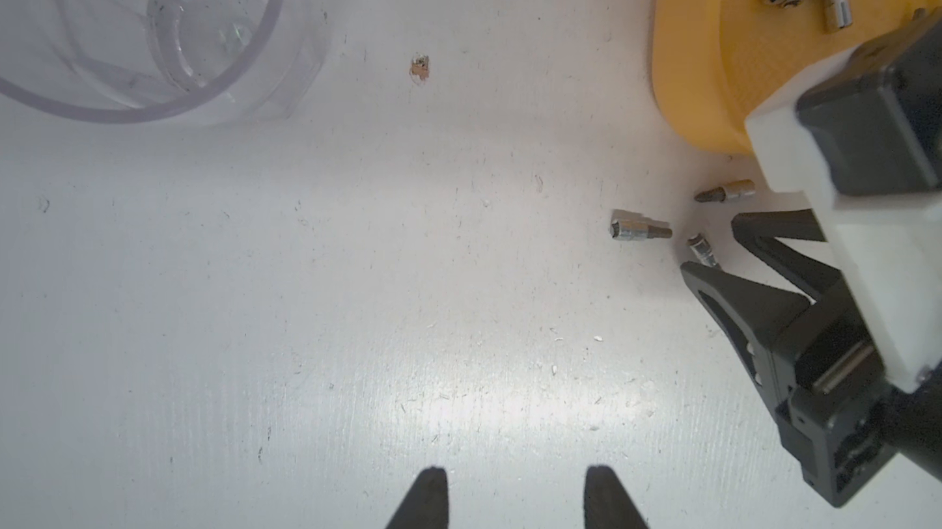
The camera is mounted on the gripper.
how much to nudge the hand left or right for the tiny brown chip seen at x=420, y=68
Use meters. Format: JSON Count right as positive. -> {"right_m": -0.03}
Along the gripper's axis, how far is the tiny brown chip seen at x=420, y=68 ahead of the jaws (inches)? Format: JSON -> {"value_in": 6}
